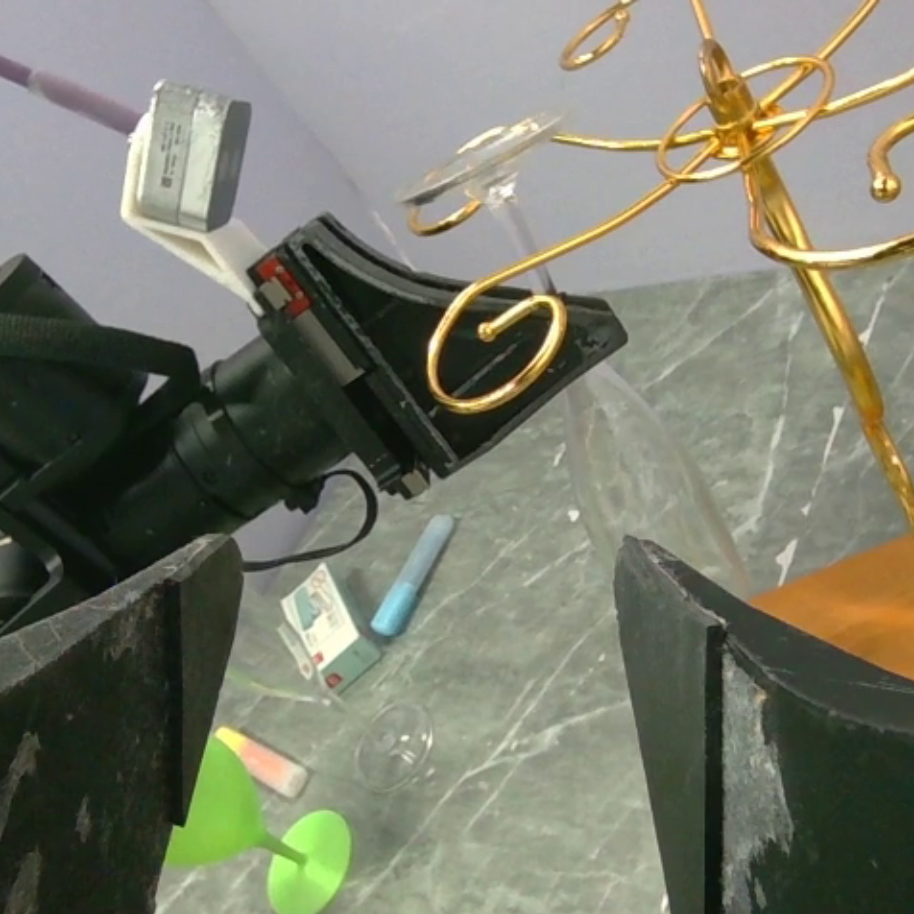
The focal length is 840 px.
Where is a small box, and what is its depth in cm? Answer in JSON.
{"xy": [344, 651], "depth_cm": 66.4}
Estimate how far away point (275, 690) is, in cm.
73.0
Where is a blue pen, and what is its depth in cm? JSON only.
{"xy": [394, 613], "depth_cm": 68.4}
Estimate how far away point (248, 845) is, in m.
0.529
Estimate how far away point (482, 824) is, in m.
0.525
